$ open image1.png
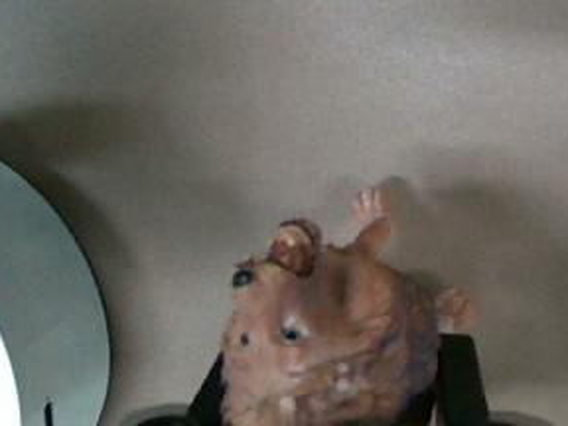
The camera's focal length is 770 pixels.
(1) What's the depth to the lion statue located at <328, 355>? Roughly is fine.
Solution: From where the picture was taken, the lion statue located at <328, 355> is about 114 mm away.
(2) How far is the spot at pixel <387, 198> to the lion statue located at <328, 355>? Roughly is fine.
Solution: The spot at pixel <387, 198> and the lion statue located at <328, 355> sit about 76 mm from each other.
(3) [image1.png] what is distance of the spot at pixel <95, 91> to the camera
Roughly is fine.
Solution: Relative to the camera, the spot at pixel <95, 91> sits at a depth of 208 mm.
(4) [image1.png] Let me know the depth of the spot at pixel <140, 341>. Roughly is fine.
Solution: The camera is separated from the spot at pixel <140, 341> by 225 mm.
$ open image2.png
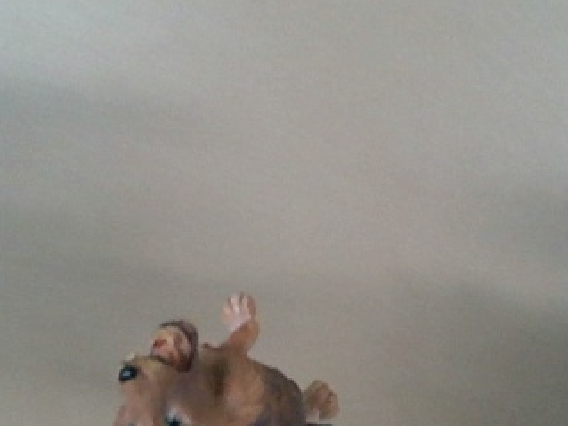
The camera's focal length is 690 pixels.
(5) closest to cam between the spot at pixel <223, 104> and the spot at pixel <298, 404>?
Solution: The spot at pixel <223, 104> and the spot at pixel <298, 404> differ in depth, and the closer of them is the spot at pixel <298, 404>.
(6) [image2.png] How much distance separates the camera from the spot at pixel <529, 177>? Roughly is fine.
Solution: Judging by eye, the spot at pixel <529, 177> is 295 mm from the camera.
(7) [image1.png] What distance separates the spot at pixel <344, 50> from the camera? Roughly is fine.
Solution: The distance from the camera to the spot at pixel <344, 50> comes out to 180 mm.
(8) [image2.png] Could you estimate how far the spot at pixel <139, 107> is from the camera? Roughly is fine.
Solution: The camera is separated from the spot at pixel <139, 107> by 313 mm.
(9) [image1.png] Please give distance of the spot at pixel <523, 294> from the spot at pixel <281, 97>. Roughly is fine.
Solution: distance from the spot at pixel <523, 294> to the spot at pixel <281, 97> is roughly 76 mm
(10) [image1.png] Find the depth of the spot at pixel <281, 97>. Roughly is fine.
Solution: From the lens, the spot at pixel <281, 97> is about 189 mm away.
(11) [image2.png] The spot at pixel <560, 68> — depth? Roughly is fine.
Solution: The z-distance from the camera to the spot at pixel <560, 68> is 287 mm.
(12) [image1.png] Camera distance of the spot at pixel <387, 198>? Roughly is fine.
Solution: The scene depth at the spot at pixel <387, 198> is 183 mm.
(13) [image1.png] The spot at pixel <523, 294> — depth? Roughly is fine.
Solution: The distance between the lens and the spot at pixel <523, 294> is 180 mm.
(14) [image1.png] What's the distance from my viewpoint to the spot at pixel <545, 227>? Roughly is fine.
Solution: The spot at pixel <545, 227> appears at a camera distance of 174 mm.
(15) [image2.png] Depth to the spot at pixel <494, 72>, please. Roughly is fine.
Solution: The picture puts the spot at pixel <494, 72> at a depth of 290 mm.
